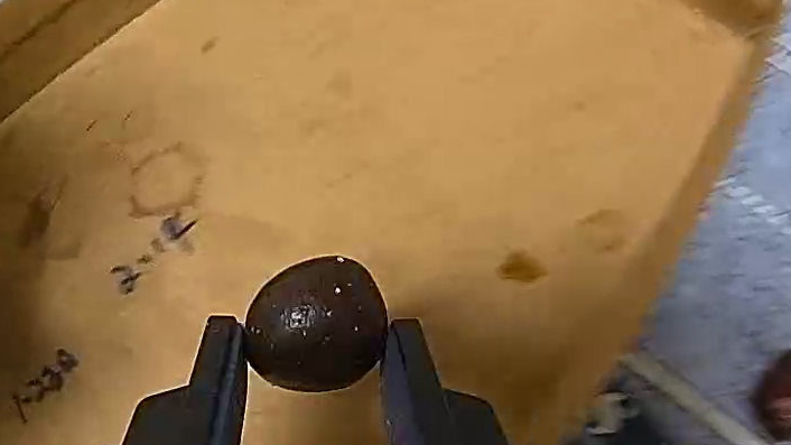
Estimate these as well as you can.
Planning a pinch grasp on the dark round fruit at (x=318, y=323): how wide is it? 2.5 centimetres
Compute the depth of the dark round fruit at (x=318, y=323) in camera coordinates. 11.4 centimetres
